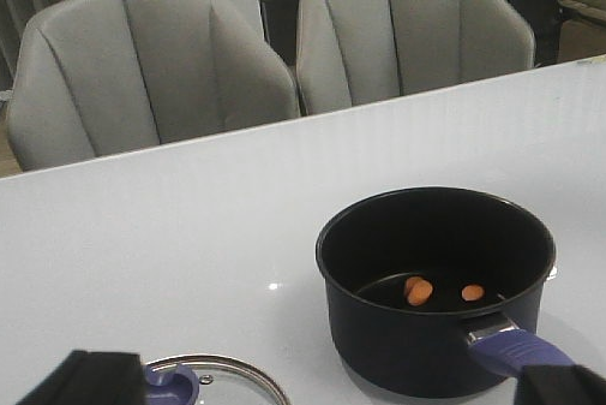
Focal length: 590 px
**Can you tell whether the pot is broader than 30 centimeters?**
no

